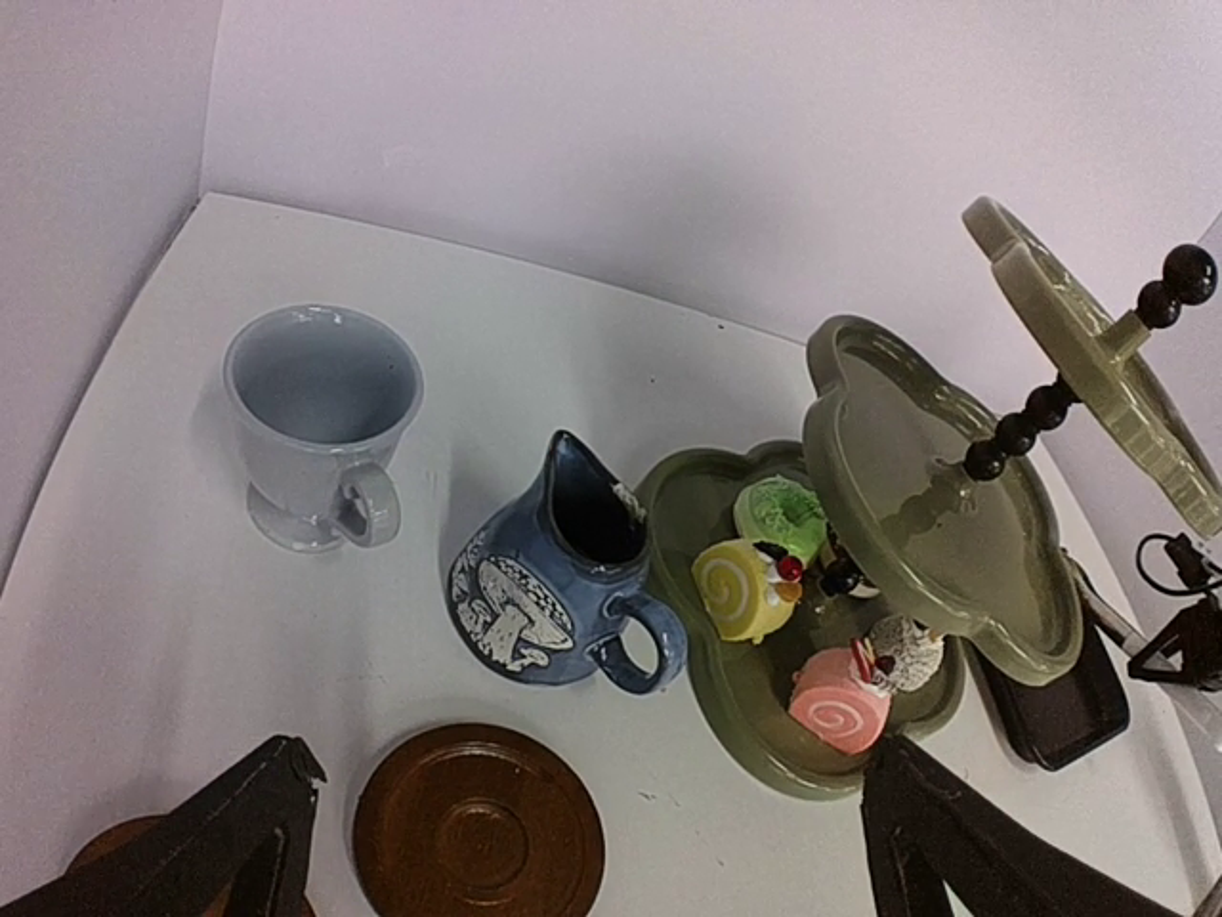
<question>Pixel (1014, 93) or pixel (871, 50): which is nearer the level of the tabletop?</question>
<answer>pixel (871, 50)</answer>
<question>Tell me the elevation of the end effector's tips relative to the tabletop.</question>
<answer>about 19.6 cm</answer>
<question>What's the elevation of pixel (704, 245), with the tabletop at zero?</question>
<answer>about 5.9 cm</answer>
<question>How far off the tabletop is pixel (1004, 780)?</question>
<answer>about 0.0 cm</answer>
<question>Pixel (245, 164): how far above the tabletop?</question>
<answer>about 2.5 cm</answer>
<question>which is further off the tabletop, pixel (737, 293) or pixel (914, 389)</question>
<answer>pixel (914, 389)</answer>
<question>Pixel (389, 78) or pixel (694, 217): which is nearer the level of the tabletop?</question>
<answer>pixel (694, 217)</answer>
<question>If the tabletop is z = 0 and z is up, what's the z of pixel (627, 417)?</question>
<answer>about 0.0 cm</answer>
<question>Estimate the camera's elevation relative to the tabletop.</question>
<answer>about 29.1 cm</answer>
